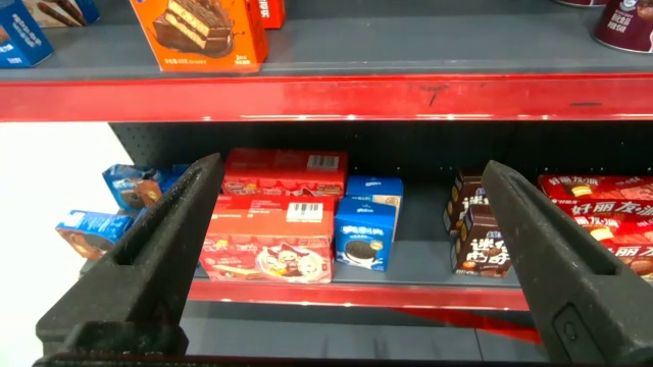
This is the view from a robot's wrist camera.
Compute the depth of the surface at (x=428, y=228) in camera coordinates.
763 mm
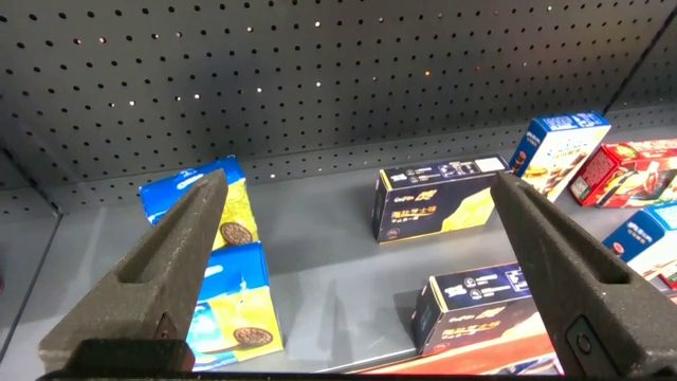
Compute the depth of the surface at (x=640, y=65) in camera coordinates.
522 mm
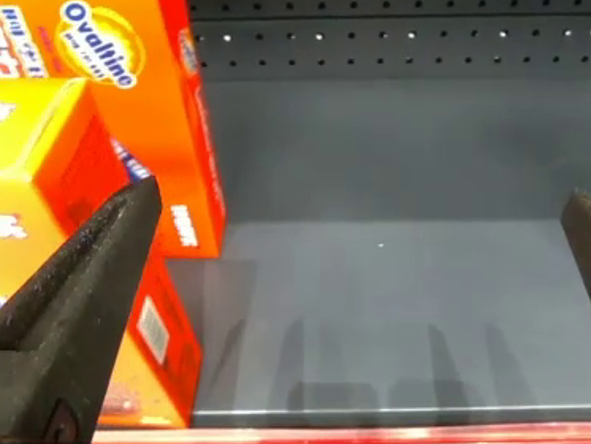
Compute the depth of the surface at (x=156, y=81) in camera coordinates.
241 mm
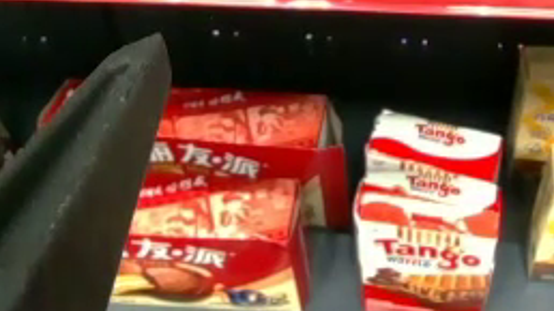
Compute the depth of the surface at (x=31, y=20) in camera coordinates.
780 mm
